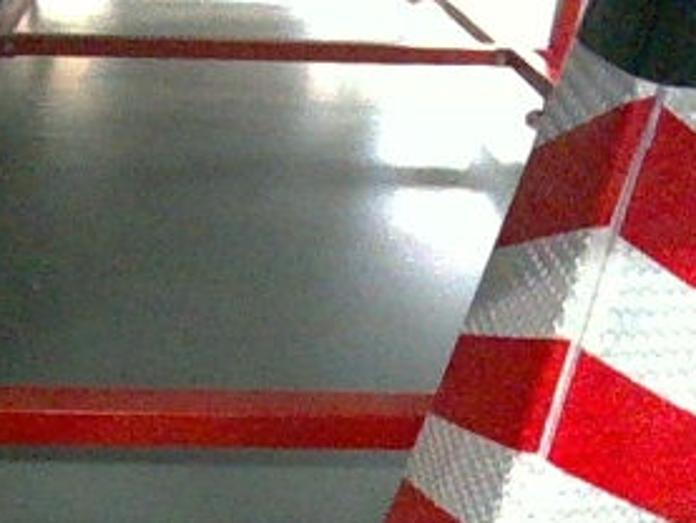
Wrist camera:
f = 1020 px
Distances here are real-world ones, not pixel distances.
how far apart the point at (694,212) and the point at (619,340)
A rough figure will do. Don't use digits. Seven centimetres
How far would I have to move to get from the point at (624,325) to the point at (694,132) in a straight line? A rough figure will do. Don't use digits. Ten centimetres
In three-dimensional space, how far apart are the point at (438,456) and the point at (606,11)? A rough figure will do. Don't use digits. Twenty-eight centimetres
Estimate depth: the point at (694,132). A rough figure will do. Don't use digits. Fifty-two centimetres
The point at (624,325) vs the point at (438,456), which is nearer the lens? The point at (624,325)
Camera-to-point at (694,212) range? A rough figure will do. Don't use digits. Fifty-three centimetres
